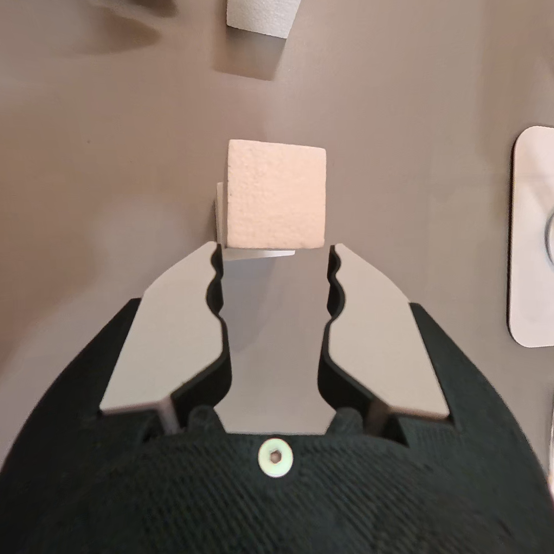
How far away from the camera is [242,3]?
7.41 inches

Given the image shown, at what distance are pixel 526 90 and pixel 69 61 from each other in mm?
409

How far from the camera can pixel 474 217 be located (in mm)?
276

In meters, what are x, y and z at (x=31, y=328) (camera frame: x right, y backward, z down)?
(-0.170, -0.198, 0.034)

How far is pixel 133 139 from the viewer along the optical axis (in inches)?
7.95

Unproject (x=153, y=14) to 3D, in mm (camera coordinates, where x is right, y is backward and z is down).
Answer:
(-91, -197, -193)

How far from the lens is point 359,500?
0.05 metres

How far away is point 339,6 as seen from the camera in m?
0.23

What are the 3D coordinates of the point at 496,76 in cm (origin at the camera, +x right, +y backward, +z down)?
(21.6, -26.9, -19.9)

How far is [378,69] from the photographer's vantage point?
0.789 ft

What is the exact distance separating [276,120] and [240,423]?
249 mm

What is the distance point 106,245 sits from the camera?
20.4 cm

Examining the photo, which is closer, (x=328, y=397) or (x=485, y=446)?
(x=485, y=446)

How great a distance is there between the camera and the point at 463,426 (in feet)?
0.20

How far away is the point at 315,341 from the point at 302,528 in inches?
8.10

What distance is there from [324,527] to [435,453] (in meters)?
0.03

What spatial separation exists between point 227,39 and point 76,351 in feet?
0.85

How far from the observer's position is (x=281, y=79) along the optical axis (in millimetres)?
222

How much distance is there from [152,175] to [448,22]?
11.96 inches
